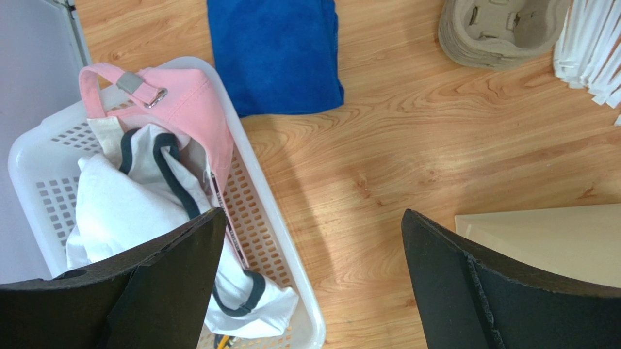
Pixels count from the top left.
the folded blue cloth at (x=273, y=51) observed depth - 391 millimetres
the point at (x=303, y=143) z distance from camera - 426 millimetres
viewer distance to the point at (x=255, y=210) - 430 millimetres
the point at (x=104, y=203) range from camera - 362 millimetres
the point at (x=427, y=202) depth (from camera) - 416 millimetres
